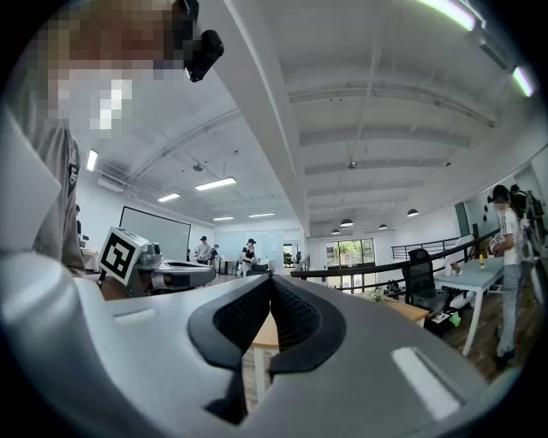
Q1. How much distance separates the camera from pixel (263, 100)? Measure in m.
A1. 0.684m

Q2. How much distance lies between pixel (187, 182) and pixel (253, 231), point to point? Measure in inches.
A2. 147.1in

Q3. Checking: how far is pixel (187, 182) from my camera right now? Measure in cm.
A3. 435.1cm

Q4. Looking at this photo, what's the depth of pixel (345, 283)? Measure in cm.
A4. 772.9cm

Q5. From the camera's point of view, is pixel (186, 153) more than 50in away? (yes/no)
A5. Yes

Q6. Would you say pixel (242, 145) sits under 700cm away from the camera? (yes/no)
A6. Yes

